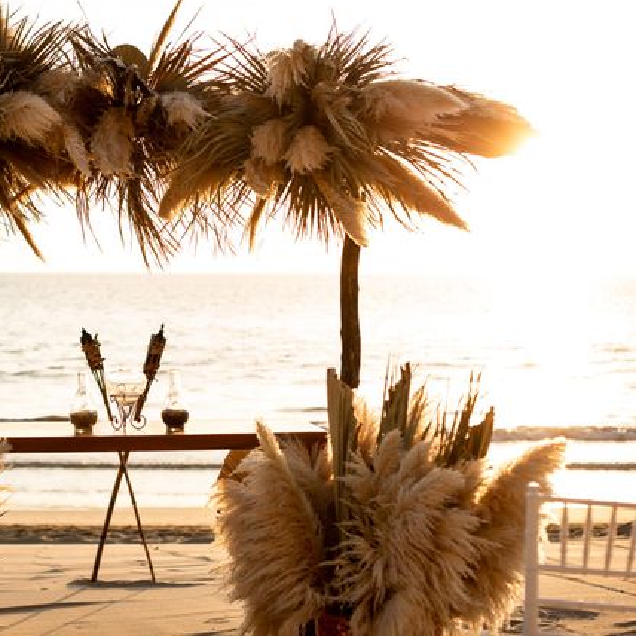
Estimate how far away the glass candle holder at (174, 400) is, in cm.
526.6
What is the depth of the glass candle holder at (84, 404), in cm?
523.4
